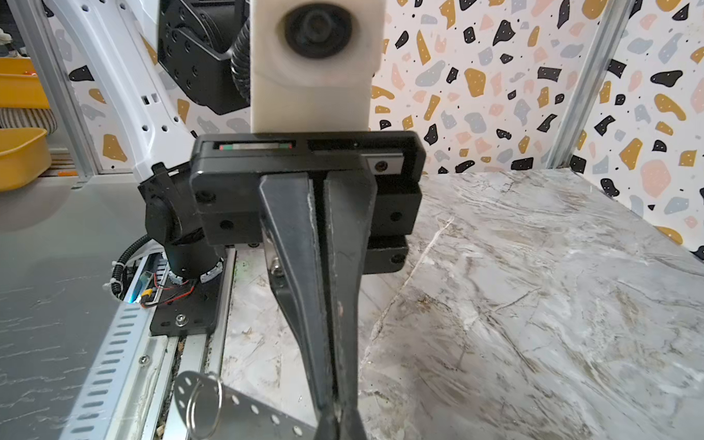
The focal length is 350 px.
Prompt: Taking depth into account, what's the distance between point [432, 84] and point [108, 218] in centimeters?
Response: Going straight from point [432, 84] to point [108, 218] covers 63.6 cm.

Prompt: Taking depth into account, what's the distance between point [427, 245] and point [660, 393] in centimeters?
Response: Going straight from point [427, 245] to point [660, 393] covers 29.8 cm.

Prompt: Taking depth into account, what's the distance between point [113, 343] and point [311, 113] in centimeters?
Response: Going straight from point [113, 343] to point [311, 113] covers 36.6 cm.

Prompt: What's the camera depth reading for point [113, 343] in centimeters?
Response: Along the camera's viewing axis, point [113, 343] is 36.6 cm out.

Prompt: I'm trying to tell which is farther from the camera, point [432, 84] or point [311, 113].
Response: For point [432, 84] versus point [311, 113], the deeper object is point [432, 84].

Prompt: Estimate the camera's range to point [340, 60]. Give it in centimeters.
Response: Point [340, 60] sits 10.8 cm from the camera.

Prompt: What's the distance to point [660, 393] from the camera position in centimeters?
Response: Judging by eye, point [660, 393] is 36.6 cm from the camera.

